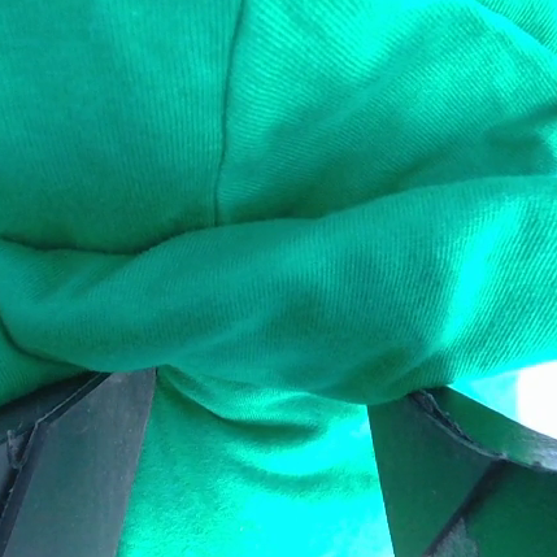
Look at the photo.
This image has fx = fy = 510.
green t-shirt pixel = 252,168
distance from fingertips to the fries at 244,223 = no fries in this image
